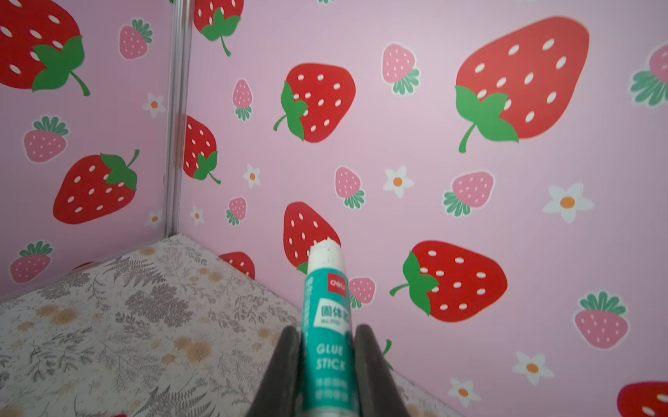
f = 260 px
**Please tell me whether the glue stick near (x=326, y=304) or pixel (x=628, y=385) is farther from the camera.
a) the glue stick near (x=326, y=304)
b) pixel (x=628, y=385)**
b

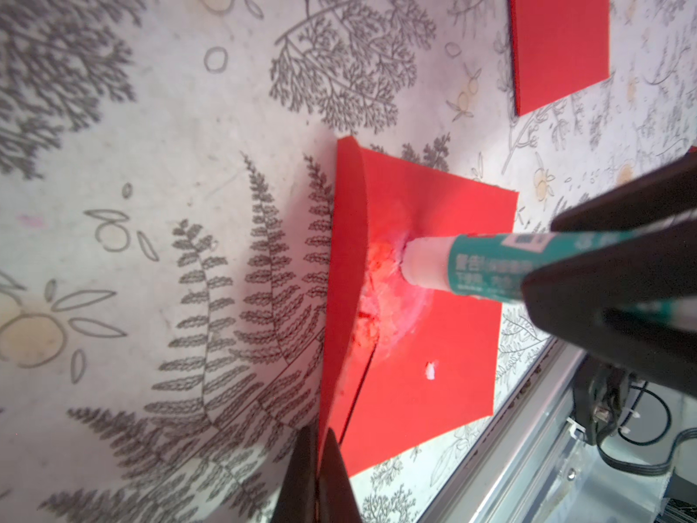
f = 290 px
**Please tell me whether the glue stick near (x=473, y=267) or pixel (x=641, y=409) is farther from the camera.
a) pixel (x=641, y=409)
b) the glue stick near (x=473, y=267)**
a

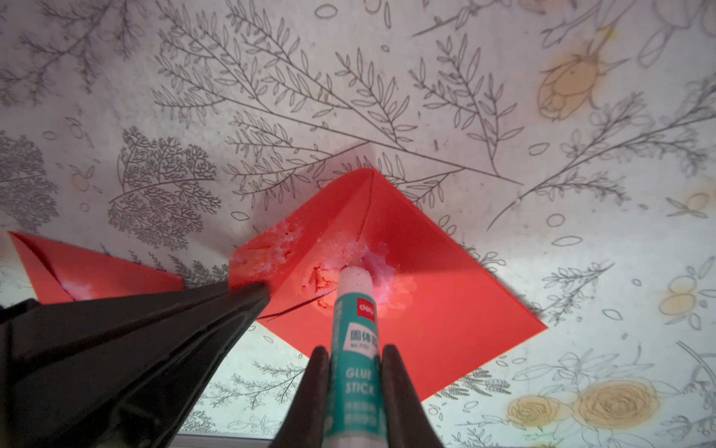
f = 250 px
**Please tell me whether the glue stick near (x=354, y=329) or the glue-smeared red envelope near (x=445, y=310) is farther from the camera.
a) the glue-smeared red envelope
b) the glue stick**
a

